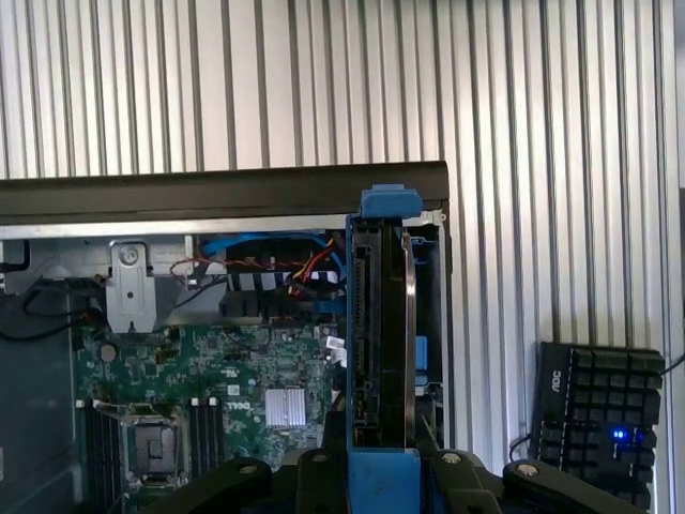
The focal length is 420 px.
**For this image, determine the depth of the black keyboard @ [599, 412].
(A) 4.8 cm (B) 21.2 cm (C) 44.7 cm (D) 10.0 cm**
C

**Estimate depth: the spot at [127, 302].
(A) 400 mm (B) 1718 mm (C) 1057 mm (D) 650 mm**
A

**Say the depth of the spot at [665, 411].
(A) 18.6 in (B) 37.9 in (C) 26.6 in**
A

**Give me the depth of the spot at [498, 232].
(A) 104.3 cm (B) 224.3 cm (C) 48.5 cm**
C

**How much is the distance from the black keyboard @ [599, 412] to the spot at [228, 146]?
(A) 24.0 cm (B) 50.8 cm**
B

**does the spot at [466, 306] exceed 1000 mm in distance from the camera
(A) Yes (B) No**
B

